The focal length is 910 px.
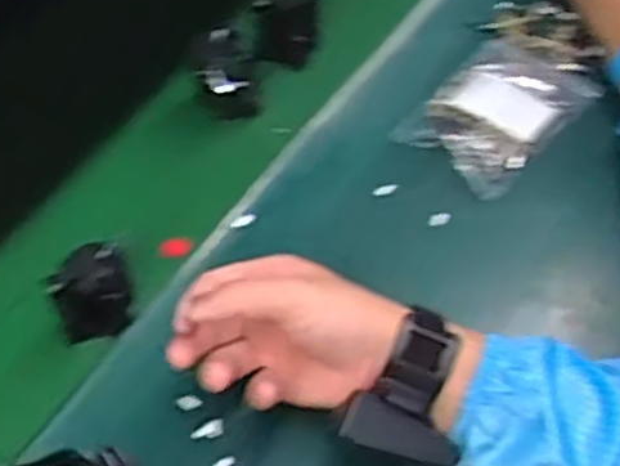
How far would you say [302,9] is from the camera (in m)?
0.728

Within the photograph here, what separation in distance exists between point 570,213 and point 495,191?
0.177 feet

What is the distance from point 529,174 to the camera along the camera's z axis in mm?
671

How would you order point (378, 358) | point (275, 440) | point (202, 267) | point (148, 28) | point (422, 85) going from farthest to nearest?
1. point (148, 28)
2. point (422, 85)
3. point (202, 267)
4. point (275, 440)
5. point (378, 358)

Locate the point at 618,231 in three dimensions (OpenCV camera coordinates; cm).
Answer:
(21.5, -0.1, 64.8)

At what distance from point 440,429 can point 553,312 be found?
0.150m

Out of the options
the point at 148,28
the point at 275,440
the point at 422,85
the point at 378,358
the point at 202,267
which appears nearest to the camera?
the point at 378,358

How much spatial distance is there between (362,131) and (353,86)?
4.7 cm

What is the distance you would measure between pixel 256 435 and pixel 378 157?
0.231 metres

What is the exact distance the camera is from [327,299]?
51.3cm

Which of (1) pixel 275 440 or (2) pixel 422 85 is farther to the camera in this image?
(2) pixel 422 85

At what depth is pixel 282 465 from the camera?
1.842 ft

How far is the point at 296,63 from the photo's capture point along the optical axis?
0.772 m

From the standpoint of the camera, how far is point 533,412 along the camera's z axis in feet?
1.631

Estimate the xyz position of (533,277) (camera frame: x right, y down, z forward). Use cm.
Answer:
(15.5, 3.1, 64.2)

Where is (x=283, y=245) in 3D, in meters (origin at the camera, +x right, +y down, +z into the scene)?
(-0.019, 0.009, 0.655)

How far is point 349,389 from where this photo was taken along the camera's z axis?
52.3cm

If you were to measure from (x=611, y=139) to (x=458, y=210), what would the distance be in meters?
0.121

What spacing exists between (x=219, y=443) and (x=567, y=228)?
0.943 feet

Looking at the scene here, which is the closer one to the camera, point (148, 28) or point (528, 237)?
point (528, 237)

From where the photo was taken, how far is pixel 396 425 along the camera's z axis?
0.502m

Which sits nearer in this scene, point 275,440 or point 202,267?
point 275,440

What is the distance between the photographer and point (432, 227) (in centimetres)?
66.3
